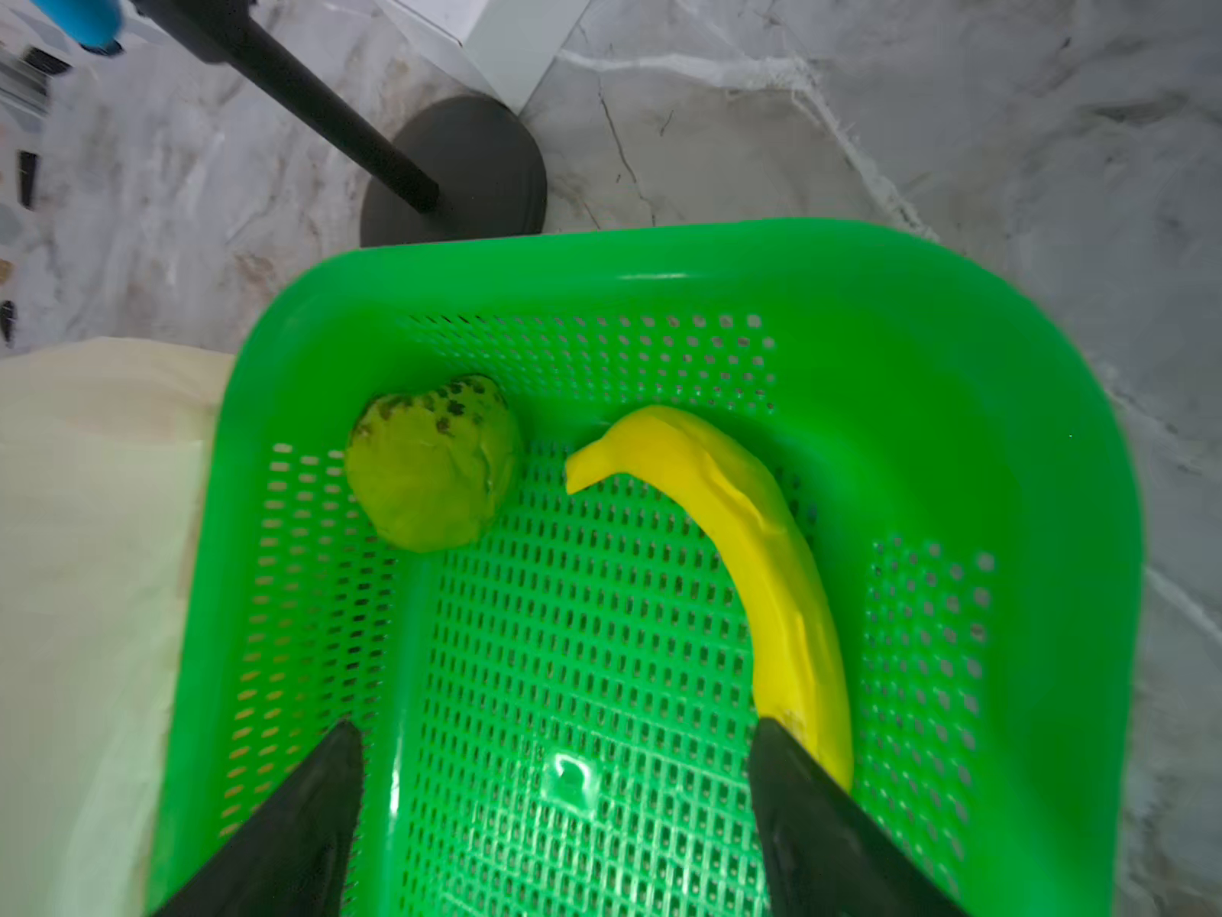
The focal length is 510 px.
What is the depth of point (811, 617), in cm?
17.0
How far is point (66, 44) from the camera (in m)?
0.482
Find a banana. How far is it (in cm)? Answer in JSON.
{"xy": [661, 444], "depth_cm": 19.7}
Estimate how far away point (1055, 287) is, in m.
0.174
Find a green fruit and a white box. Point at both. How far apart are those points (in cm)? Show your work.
Green fruit: at (431, 463), depth: about 19.5 cm
White box: at (493, 43), depth: about 23.8 cm
Offset across the image: about 18.3 cm
Depth offset = 23.8 - 19.5 = 4.3 cm
Straight-line distance = sqrt(offset across the image^2 + depth offset^2) = sqrt(18.3^2 + 4.3^2) = 18.8 cm
